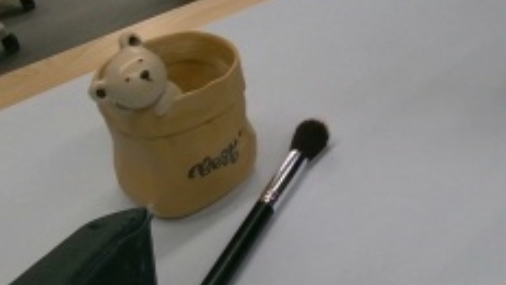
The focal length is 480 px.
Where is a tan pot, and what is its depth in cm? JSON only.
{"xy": [187, 150], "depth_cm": 24.6}
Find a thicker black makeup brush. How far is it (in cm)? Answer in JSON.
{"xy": [309, 141], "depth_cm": 30.1}
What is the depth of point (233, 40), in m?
0.425
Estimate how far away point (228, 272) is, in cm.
24.3
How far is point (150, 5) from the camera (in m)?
1.883
